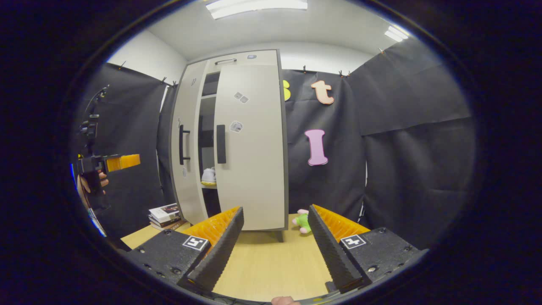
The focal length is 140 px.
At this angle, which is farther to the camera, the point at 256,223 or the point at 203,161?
the point at 203,161

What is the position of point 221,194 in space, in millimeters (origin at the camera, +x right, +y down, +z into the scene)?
(-198, 174, 493)

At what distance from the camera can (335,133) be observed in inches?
40.29

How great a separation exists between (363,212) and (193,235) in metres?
1.41

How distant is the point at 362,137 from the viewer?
979mm

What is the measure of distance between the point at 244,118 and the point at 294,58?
4.073ft

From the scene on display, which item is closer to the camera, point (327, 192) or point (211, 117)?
point (211, 117)

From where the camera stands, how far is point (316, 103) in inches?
41.04

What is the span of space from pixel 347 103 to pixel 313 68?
0.55 meters

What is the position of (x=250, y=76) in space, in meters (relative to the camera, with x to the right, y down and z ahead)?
(-0.093, -0.398, 0.501)

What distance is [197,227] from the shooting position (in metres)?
0.09

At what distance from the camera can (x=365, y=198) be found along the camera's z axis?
0.96 meters

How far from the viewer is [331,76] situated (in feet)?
3.45

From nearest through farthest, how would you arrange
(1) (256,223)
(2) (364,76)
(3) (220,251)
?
1. (3) (220,251)
2. (1) (256,223)
3. (2) (364,76)

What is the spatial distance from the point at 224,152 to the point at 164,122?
1.07 meters

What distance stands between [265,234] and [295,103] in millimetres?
1092

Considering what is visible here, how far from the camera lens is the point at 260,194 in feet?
1.64

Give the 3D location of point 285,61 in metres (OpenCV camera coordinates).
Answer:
(0.149, -1.123, 1.086)

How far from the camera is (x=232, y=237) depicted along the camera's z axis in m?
0.10

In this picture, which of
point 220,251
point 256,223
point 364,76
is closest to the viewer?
point 220,251

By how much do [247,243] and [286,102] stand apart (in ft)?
3.79

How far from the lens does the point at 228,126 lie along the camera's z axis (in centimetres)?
49.5

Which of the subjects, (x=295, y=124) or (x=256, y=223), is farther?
(x=295, y=124)
